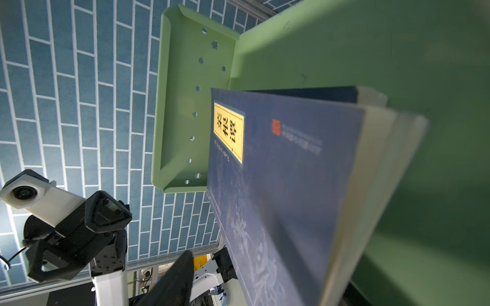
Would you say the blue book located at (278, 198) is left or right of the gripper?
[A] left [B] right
B
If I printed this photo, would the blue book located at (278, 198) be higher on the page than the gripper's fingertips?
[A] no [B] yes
B
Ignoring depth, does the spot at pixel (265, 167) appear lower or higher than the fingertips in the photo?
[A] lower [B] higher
B
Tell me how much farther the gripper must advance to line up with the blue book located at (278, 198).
0.009 meters
